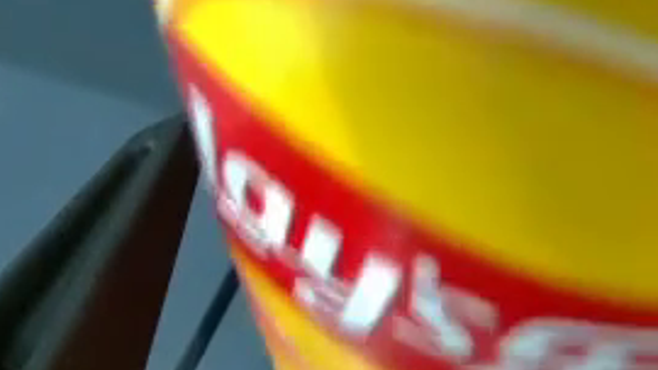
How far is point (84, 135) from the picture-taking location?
26.6cm

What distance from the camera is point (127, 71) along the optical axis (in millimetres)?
281

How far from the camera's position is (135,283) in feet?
0.325

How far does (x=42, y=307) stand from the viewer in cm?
8.8

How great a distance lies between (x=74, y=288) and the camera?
8.8cm

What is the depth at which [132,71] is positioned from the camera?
0.922ft

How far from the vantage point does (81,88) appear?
27.8cm

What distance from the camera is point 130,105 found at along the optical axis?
0.892 ft

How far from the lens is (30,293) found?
8.9cm
